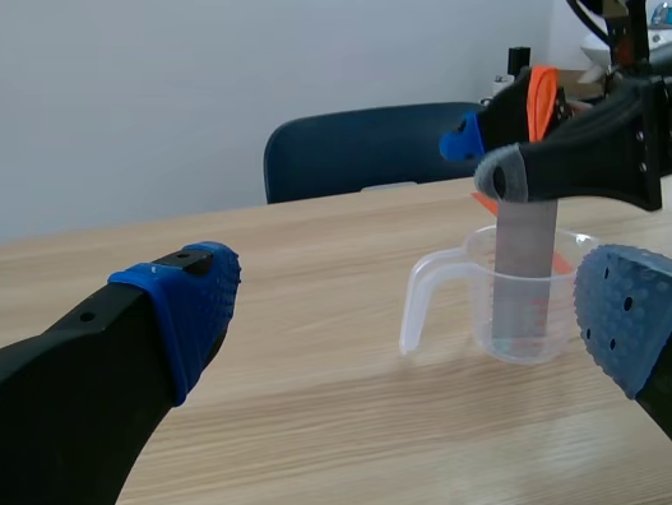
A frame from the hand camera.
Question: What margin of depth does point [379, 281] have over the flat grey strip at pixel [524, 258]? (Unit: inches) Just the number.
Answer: 5.4

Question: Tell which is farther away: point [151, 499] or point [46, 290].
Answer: point [46, 290]

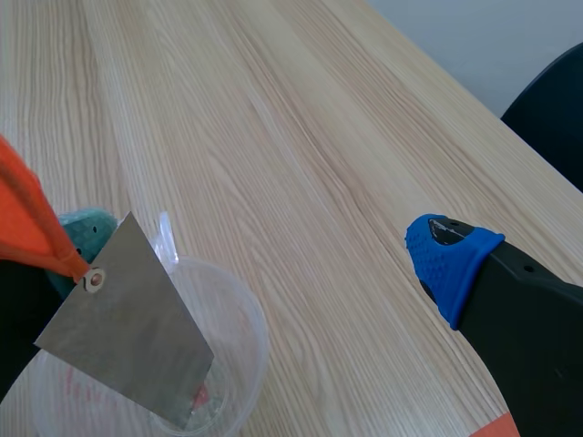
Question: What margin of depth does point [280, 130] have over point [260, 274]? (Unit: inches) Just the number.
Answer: 3.9

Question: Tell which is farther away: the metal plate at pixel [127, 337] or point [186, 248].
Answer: point [186, 248]

